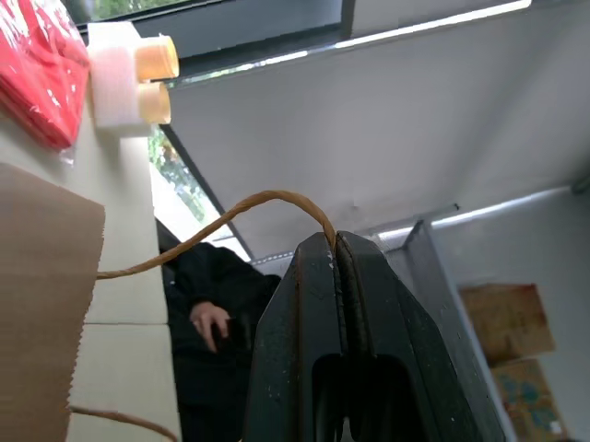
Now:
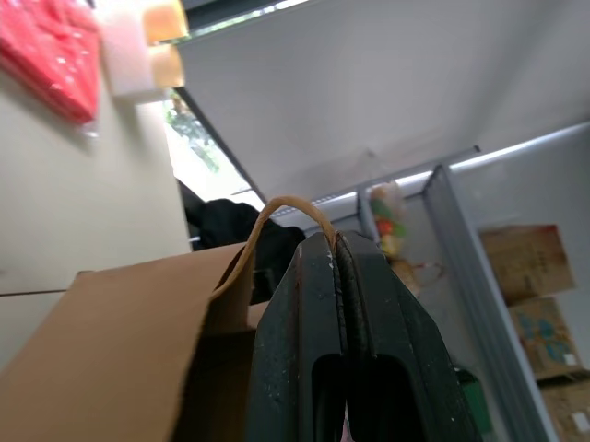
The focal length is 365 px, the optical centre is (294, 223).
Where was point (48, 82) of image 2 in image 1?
[27, 104]
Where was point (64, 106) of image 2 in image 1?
[42, 130]
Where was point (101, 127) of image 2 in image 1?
[80, 156]
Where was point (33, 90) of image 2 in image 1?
[10, 111]
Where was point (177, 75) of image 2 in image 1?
[165, 114]
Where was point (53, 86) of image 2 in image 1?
[33, 108]
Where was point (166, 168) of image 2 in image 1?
[145, 204]
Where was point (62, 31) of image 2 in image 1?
[50, 59]
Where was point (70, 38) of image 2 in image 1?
[58, 66]
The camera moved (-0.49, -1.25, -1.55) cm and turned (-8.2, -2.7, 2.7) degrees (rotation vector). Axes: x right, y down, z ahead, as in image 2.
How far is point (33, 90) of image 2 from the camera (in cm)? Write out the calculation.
Match in image 1: (10, 111)
Lens distortion: small
With the camera's turn undone = (10, 111) rotated by (8.2, 2.7, -2.7) degrees = (17, 70)
Parallax in y = 70 - 90 = -20 px
Pixels from centre = 70 - 223 = -153 px
Depth = (focal length · move down - pixels from centre · move ahead) / parallax = (365 · (-1.25) - (-153) · (-1.55)) / (-20) = (-456.25 - 237.15) / (-20) = -693.4 / (-20) = 34.7 cm
